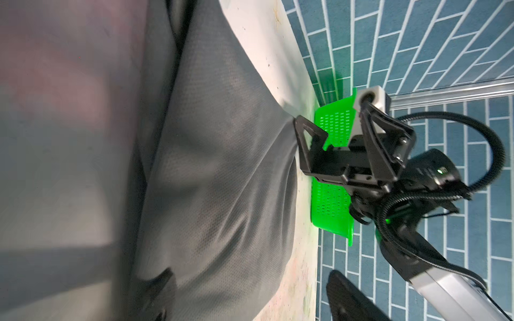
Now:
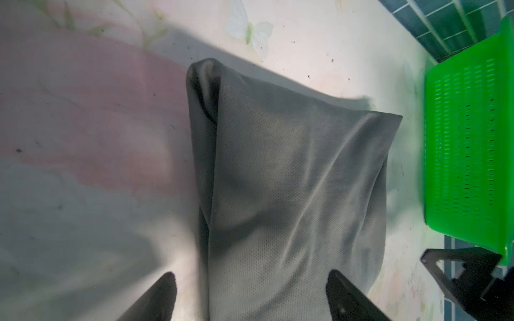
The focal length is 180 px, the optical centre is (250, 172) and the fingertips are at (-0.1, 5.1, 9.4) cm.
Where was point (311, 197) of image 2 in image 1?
[254, 170]
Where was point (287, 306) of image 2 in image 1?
[220, 278]
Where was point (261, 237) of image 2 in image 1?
[205, 201]
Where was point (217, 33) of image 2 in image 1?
out of view
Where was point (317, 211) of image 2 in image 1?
[256, 186]
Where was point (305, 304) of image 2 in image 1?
[238, 274]
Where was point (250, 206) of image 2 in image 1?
[201, 162]
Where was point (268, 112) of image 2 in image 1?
[236, 63]
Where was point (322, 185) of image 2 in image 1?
[261, 162]
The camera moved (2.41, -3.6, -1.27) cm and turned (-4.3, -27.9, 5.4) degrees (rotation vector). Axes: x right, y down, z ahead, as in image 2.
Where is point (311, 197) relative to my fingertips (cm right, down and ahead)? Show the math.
Same point in image 1: (254, 170)
Lens distortion: small
Corrected for the turn = (254, 170) rotated by (4.3, 27.9, -5.4) degrees = (350, 150)
Parallax in y = 150 - 197 = -47 px
Pixels from centre = 150 - 172 = -22 px
Depth = (focal length * move down - pixels from centre * move ahead) / parallax = (180 * (-3.6) - (-22) * (-1.27)) / (-47) = (-648 - 27.94) / (-47) = -675.94 / (-47) = 14.4 cm
Right of the camera ~ 4.9 cm
Down from the camera ~ 1.8 cm
Offset = (right, down, depth) - fingertips = (4.9, 1.8, 14.4) - (-0.1, 5.1, 9.4) = (5.0, -3.3, 5.0) cm
Between the fingers? no
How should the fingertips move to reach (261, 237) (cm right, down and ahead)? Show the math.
Same point in image 1: (205, 201)
Lens distortion: small
Corrected for the turn = (205, 201) rotated by (4.3, 27.9, -5.4) degrees = (297, 187)
Parallax in y = 187 - 237 = -50 px
Pixels from centre = 187 - 172 = 15 px
Depth = (focal length * move down - pixels from centre * move ahead) / parallax = (180 * (-3.6) - 15 * (-1.27)) / (-50) = (-648 - (-19.05)) / (-50) = -628.95 / (-50) = 12.6 cm
Right of the camera ~ 0.7 cm
Down from the camera ~ 4.2 cm
Offset = (right, down, depth) - fingertips = (0.7, 4.2, 12.6) - (-0.1, 5.1, 9.4) = (0.8, -0.9, 3.2) cm
Between the fingers? no
